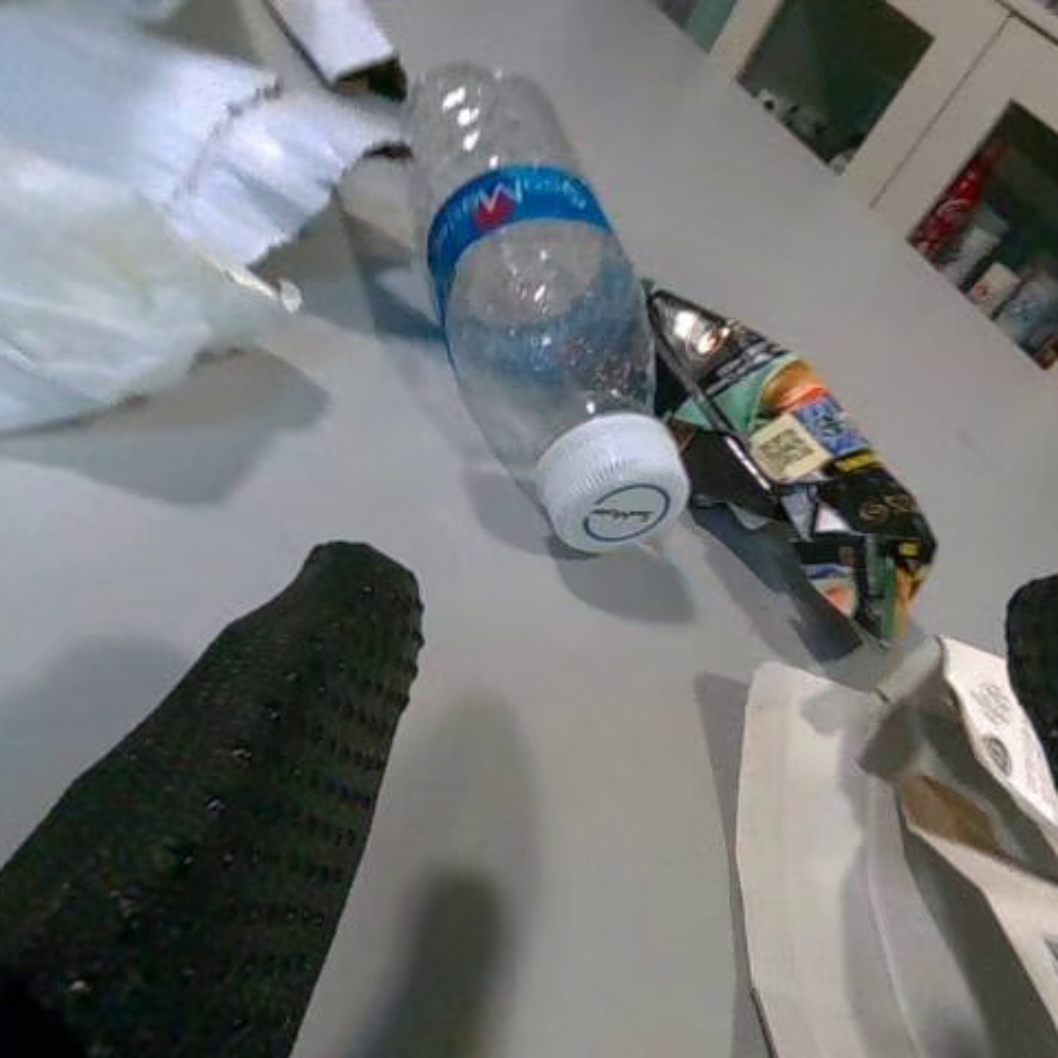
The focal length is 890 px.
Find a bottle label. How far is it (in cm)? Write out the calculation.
Pixel: (508, 197)
Endpoints: (428, 262), (583, 183)
Apparent size = √((583 − 428)² + (262 − 183)²) = 174 px
True size ≈ 4.1 cm
Distance from the camera = focal length × true size / apparent size = 890 × 4.1 / 174 = 21.0 cm
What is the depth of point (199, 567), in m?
0.141
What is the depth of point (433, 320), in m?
0.228
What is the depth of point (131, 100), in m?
0.184
